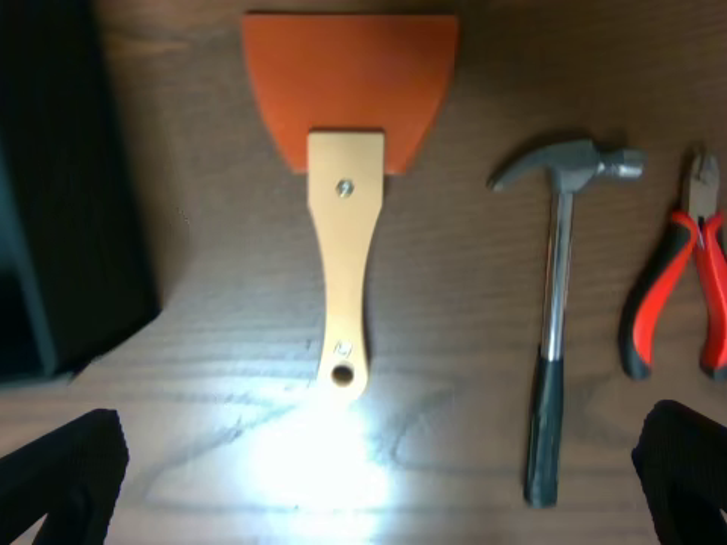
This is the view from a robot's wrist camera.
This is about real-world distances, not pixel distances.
[INFO] direct distance the spot at (429, 450)–the spot at (618, 406): 0.100 m
[INFO] direct distance the spot at (59, 279)–the spot at (659, 179): 0.263 m
[INFO] the spot at (618, 406) depth estimate: 0.255 m
